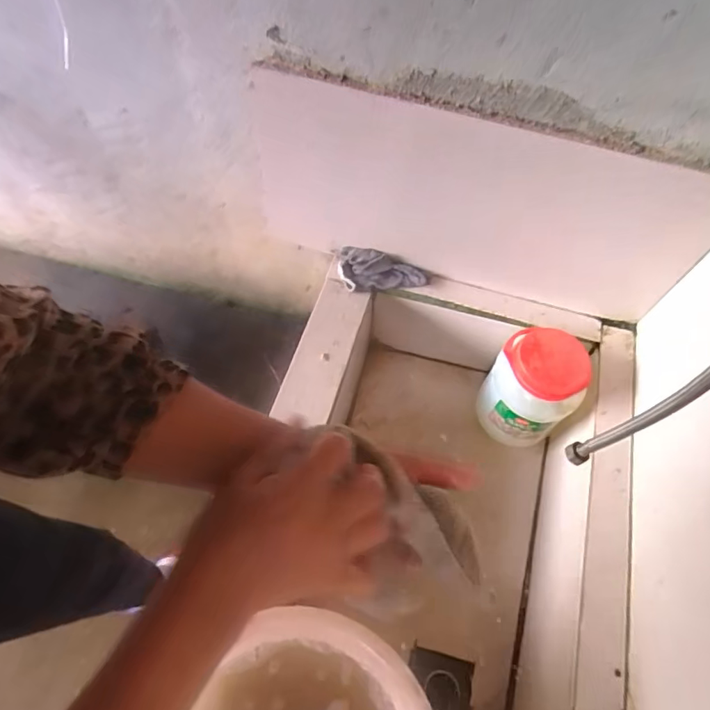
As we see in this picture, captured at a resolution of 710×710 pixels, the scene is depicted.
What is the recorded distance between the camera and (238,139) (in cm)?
93.2

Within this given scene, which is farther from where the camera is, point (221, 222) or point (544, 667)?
point (221, 222)

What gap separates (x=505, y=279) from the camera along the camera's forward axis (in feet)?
3.429

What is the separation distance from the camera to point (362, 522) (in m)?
0.338

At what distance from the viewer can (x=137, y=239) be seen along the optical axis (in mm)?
1277

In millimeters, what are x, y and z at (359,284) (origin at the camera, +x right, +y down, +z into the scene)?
(9, -150, 1057)

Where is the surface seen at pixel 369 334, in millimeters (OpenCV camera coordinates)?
(35, -49, 1192)

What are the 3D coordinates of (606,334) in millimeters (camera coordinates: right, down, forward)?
(520, -44, 1037)

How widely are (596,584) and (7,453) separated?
83.4cm

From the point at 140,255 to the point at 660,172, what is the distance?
117.2cm

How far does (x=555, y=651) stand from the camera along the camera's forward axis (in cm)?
92.4

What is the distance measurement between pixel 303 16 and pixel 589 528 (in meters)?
0.918

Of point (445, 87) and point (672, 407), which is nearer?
point (672, 407)

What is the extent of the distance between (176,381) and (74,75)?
0.845 m

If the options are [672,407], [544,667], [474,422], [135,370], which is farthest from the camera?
[474,422]

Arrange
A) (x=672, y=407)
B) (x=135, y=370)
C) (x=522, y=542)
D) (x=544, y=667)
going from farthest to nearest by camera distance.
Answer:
(x=522, y=542), (x=544, y=667), (x=672, y=407), (x=135, y=370)

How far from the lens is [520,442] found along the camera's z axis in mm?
1084

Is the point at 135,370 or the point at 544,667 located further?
the point at 544,667

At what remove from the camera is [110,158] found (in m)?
1.069

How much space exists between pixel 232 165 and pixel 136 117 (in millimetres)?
192

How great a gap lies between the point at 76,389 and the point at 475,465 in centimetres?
96.2

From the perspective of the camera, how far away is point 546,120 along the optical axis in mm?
743

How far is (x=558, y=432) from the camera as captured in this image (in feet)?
3.569
